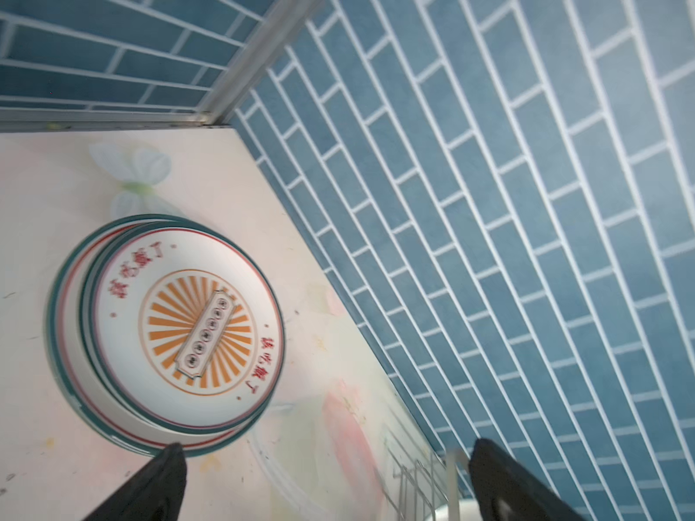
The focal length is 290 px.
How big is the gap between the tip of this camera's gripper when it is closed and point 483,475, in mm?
47

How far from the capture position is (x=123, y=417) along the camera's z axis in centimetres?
17.2

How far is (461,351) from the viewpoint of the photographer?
0.535 meters

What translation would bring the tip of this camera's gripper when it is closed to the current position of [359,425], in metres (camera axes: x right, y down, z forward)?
(0.024, 0.176, 0.339)

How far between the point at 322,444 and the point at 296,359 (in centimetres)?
10.4

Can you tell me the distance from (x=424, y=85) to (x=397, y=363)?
0.445m

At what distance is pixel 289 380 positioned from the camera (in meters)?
0.350

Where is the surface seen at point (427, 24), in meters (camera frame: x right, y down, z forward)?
(0.097, -0.273, 0.395)

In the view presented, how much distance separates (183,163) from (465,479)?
63.2 cm

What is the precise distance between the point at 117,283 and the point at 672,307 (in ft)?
2.140

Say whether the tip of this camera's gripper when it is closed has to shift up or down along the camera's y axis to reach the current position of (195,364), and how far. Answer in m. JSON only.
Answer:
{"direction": "down", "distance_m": 0.022}

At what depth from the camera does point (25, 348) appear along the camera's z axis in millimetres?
172

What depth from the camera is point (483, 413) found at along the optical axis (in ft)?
1.858

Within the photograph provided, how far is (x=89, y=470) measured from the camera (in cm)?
17.1

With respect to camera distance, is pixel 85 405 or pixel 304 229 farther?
pixel 304 229

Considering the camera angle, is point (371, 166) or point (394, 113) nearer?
point (394, 113)

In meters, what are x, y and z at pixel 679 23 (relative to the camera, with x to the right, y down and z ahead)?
(0.334, -0.223, 0.344)

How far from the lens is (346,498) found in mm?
345

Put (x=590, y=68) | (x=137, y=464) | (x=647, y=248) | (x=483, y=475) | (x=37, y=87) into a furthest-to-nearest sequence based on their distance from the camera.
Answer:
(x=647, y=248) → (x=590, y=68) → (x=37, y=87) → (x=137, y=464) → (x=483, y=475)

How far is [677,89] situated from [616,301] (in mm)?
244

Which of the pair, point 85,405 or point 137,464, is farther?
point 137,464

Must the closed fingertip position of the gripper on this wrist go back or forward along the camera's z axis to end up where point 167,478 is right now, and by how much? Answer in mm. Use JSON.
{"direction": "back", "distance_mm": 17}

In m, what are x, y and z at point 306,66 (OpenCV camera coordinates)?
(-0.062, -0.263, 0.446)

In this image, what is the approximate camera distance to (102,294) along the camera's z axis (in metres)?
0.193

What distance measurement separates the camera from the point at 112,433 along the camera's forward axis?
0.549 ft

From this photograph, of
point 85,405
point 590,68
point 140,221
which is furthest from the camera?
point 590,68

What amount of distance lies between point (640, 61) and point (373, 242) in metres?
0.357
